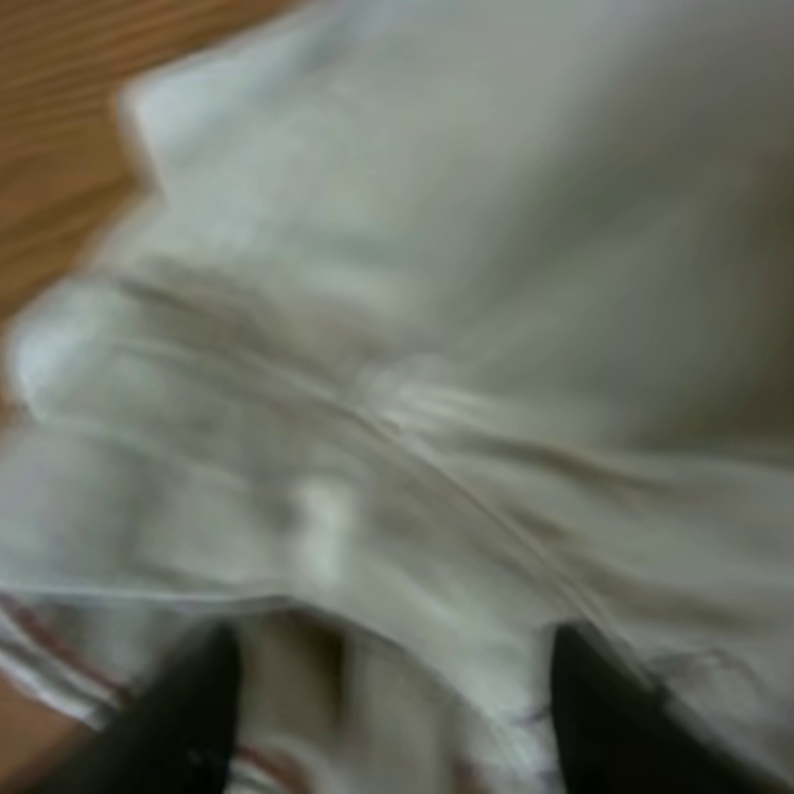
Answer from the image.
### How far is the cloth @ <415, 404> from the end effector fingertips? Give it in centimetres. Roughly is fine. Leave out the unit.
11

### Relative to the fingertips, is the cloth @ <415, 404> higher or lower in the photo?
higher

